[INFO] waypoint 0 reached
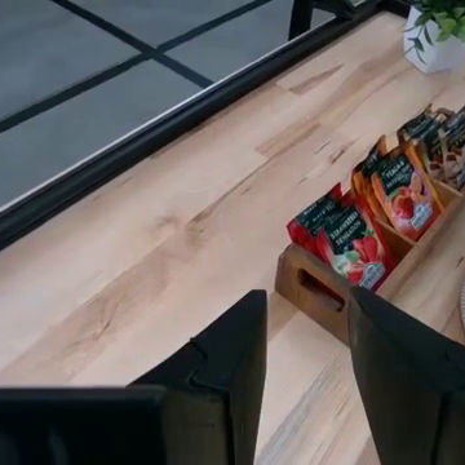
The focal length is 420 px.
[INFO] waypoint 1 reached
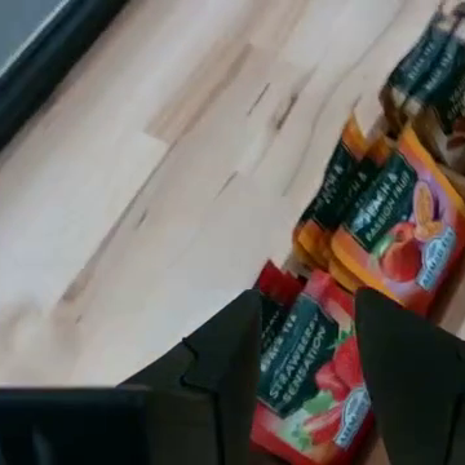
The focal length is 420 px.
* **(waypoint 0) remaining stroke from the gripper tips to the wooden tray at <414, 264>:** 8.6 inches
